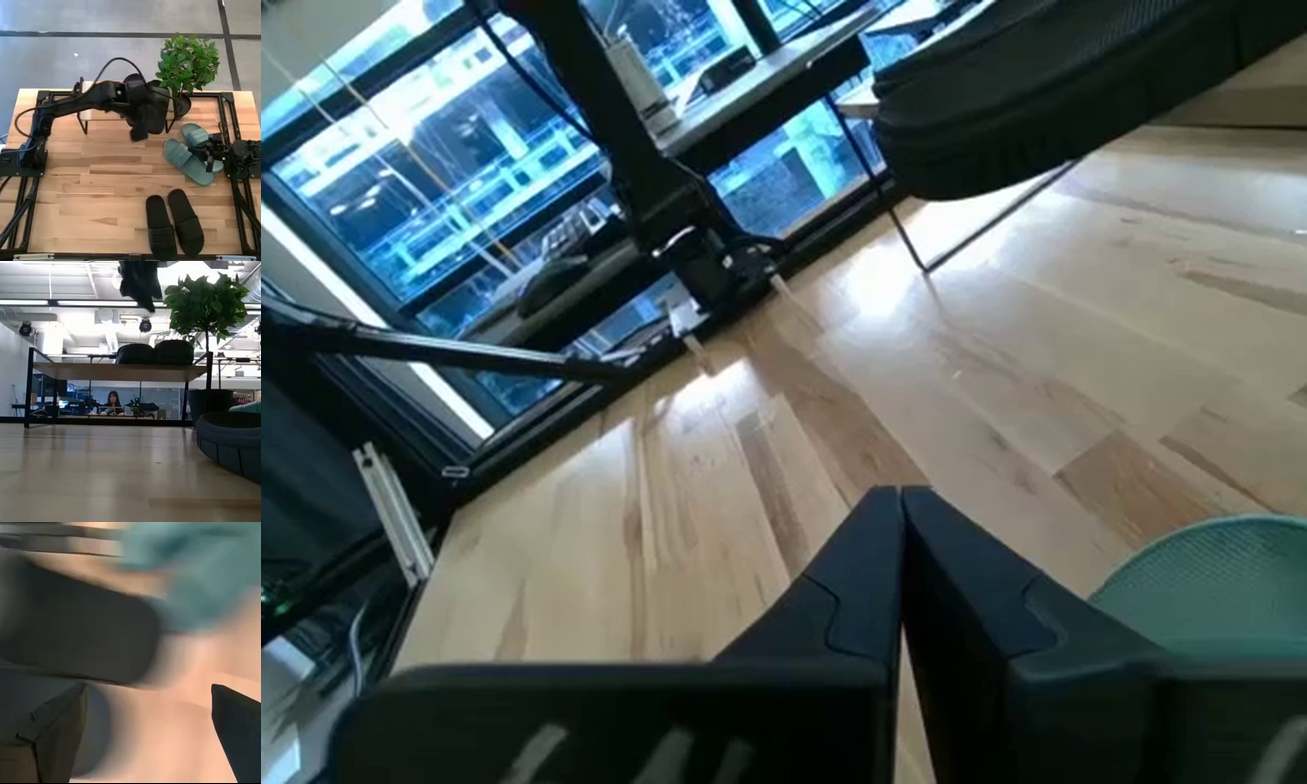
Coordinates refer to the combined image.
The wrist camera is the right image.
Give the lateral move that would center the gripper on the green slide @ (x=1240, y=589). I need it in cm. 10 to the right
